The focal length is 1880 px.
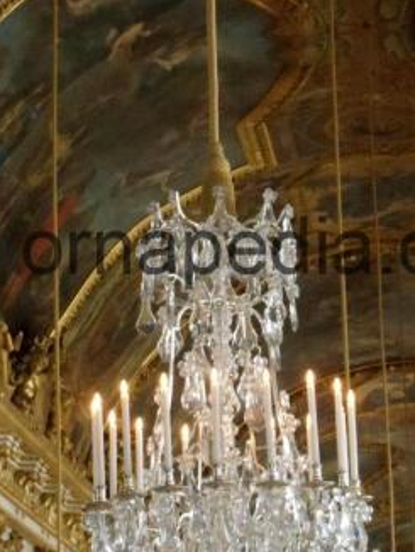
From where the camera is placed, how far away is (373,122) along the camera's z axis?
21.9 meters

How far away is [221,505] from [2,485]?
1182cm

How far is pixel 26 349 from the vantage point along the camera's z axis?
21136 mm

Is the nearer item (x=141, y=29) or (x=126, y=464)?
(x=126, y=464)

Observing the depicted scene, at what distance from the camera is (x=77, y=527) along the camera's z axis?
23332 millimetres

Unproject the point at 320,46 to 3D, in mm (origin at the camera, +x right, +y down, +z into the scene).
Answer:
(1194, -2418, 19783)

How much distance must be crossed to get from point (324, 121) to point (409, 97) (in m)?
1.08

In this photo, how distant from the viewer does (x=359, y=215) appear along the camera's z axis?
980 inches

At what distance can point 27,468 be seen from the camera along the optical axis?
20.5 meters

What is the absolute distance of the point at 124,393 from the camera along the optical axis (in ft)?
30.0

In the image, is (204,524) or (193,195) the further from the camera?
(193,195)

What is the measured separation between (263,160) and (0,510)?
5.21 m

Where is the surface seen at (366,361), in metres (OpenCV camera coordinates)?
(2.70, 1.45, 31.89)

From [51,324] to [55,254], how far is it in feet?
4.00

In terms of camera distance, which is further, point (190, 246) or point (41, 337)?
point (41, 337)

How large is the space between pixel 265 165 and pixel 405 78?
2300 mm

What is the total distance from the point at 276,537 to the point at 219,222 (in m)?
1.48

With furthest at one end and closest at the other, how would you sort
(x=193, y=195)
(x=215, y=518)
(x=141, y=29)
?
(x=193, y=195)
(x=141, y=29)
(x=215, y=518)

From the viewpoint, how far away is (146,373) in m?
25.9

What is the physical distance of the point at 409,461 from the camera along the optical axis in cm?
3848

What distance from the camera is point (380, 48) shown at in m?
20.0

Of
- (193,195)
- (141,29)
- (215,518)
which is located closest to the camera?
(215,518)

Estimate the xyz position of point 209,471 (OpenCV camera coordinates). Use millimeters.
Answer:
(9, 964, 9304)
